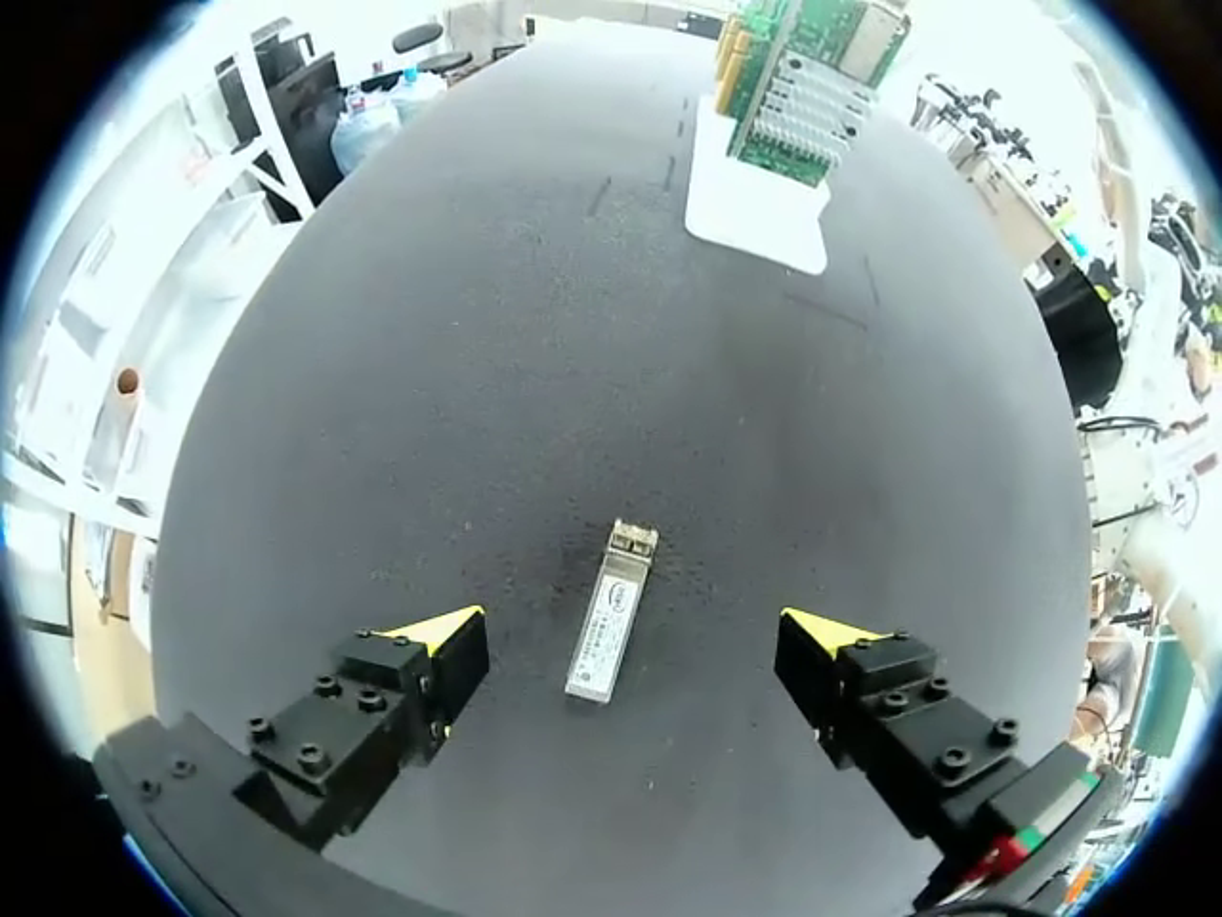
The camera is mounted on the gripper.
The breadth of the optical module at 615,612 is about 1.4cm.
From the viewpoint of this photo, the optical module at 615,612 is 11.5cm away.
